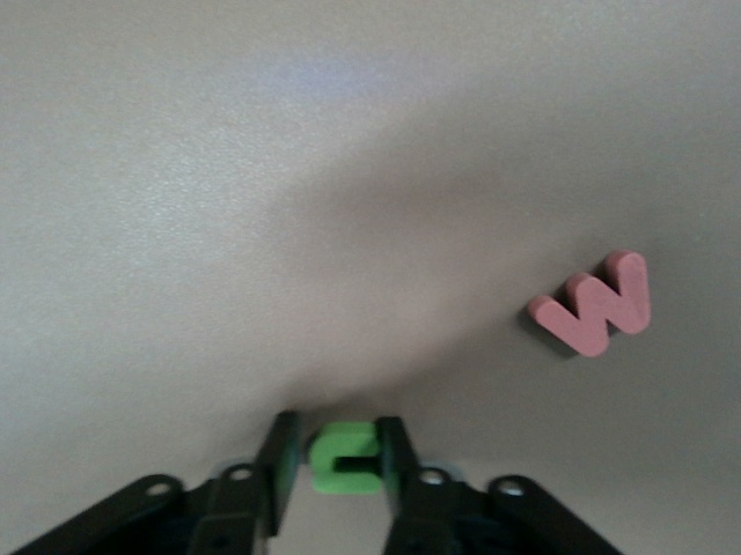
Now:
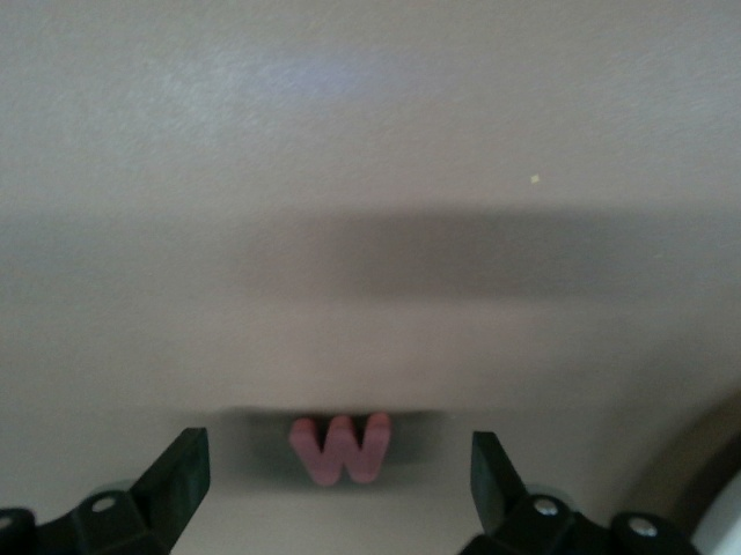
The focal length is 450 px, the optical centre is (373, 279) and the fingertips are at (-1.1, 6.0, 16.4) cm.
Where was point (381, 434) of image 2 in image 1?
[632, 262]
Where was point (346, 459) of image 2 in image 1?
[608, 313]
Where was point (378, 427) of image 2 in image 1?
[623, 257]
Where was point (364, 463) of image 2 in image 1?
[629, 307]
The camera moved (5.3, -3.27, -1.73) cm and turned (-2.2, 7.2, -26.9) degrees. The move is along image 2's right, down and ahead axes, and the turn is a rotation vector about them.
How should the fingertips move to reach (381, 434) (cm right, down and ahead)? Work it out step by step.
In image 1: (632, 262)
Lens distortion: small
Corrected for the turn = (632, 262) rotated by (2.2, -7.2, 26.9) degrees = (548, 346)
Disparity in x = 548 − 381 = 167 px
Pixels from centre = 548 − 373 = 175 px
Depth = (focal length × move right − pixels from centre × move ahead) / disparity = (450 × 5.3 − 175 × (-1.73)) / 167 = (2385 − (-302.75)) / 167 = 2687.75 / 167 = 16.1 cm
Right of the camera = (x − centre x) × depth / focal length = (381 − 373) × 16.1 / 450 = 0.3 cm
Down from the camera = (y − centre y) × depth / focal length = (434 − 279) × 16.1 / 450 = 5.5 cm
From the fingertips = (right, down, depth) − fingertips = (0.3, 5.5, 16.1) − (-1.1, 6.0, 16.4) = (1.4, -0.5, -0.3) cm
Between the fingers? yes
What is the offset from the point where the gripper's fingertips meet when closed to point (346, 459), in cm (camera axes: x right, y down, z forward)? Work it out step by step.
In image 1: (608, 313)
Lens distortion: small
Corrected for the turn = (608, 313) rotated by (2.2, -7.2, 26.9) degrees = (507, 379)
Disparity in x = 507 − 346 = 161 px
Pixels from centre = 507 − 373 = 134 px
Depth = (focal length × move right − pixels from centre × move ahead) / disparity = (450 × 5.3 − 134 × (-1.73)) / 161 = (2385 − (-231.82)) / 161 = 2616.82 / 161 = 16.3 cm
Right of the camera = (x − centre x) × depth / focal length = (346 − 373) × 16.3 / 450 = -1.0 cm
Down from the camera = (y − centre y) × depth / focal length = (459 − 279) × 16.3 / 450 = 6.5 cm
From the fingertips = (right, down, depth) − fingertips = (-1.0, 6.5, 16.3) − (-1.1, 6.0, 16.4) = (0.1, 0.5, -0.1) cm
Between the fingers? yes
